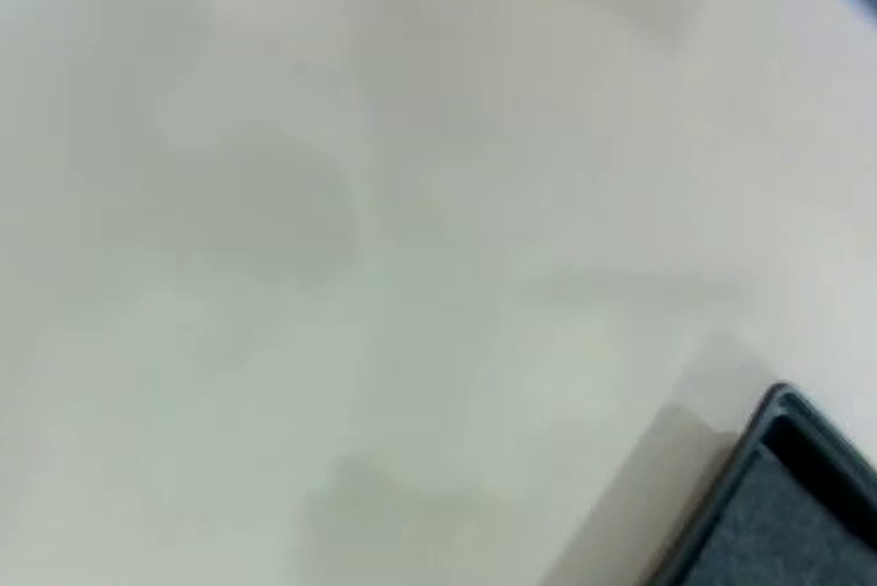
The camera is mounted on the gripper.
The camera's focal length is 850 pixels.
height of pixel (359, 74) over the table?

0.0 centimeters

